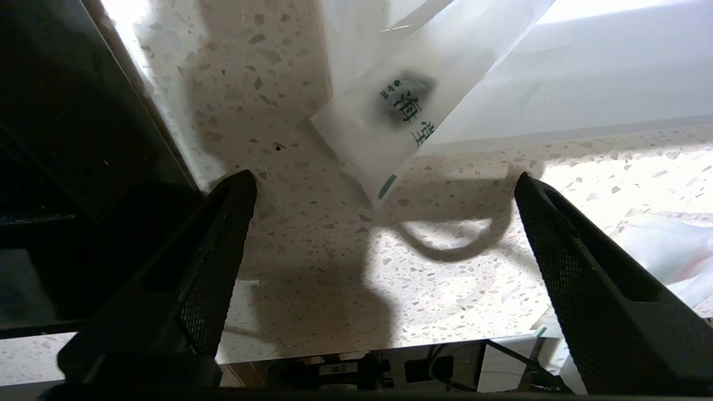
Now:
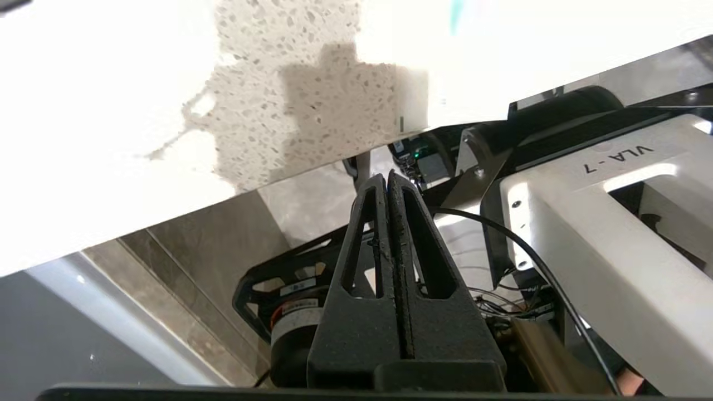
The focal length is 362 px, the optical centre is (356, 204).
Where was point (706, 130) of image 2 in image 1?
out of view
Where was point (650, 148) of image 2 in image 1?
out of view
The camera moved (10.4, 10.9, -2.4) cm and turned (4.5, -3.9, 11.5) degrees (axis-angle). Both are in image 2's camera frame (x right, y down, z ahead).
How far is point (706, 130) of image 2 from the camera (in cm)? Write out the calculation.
Same point in image 1: out of view, so can't triangulate
Estimated depth: about 32.3 cm
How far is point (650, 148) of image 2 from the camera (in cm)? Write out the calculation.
Same point in image 1: out of view, so can't triangulate
Estimated depth: about 32.2 cm
